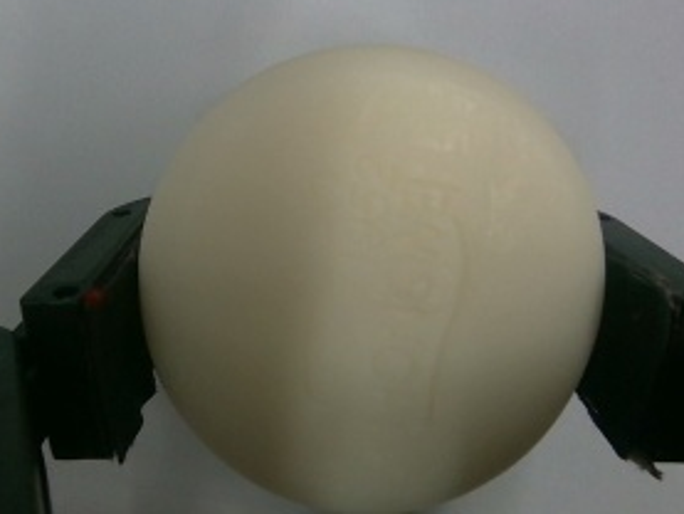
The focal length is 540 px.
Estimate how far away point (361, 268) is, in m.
0.065
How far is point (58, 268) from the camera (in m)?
0.074
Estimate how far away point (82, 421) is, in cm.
7.0
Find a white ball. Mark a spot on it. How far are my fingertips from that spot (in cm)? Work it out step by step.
Where the fingertips would meet: pixel (349, 253), depth: about 11.4 cm
White ball: pixel (371, 253), depth: about 6.5 cm
Ahead = object depth - fingertip depth = 6.5 - 11.4 = -4.9 cm
Right of the fingertips: about -0.1 cm
Down from the fingertips: about -0.3 cm
Straight-line distance = sqrt(ahead^2 + right^2 + down^2) = sqrt((-4.9)^2 + (-0.1)^2 + (-0.3)^2) = 4.9 cm
